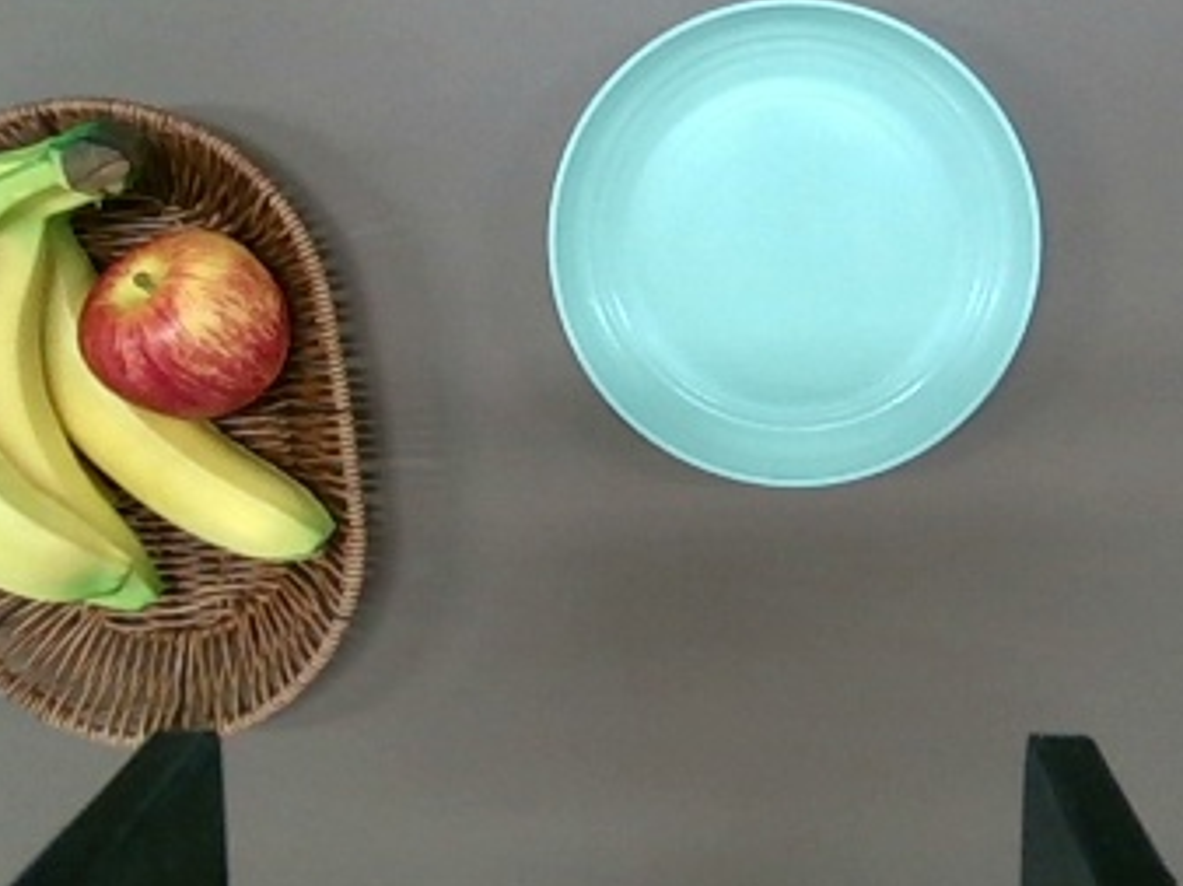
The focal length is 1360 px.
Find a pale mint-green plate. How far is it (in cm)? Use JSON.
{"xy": [792, 215], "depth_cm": 56.2}
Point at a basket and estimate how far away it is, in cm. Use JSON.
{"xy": [239, 635], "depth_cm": 59.0}
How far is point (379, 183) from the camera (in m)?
0.58
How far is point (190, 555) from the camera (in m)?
0.59
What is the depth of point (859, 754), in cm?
59.5
